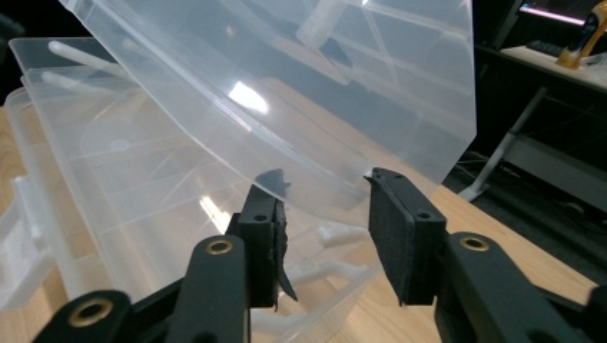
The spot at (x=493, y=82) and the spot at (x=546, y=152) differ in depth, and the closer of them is the spot at (x=546, y=152).
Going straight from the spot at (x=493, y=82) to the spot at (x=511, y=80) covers 0.08m.
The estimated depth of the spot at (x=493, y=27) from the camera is 1.38m.
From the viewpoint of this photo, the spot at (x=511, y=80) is 1.57m away.
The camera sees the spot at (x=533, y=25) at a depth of 1.25m.
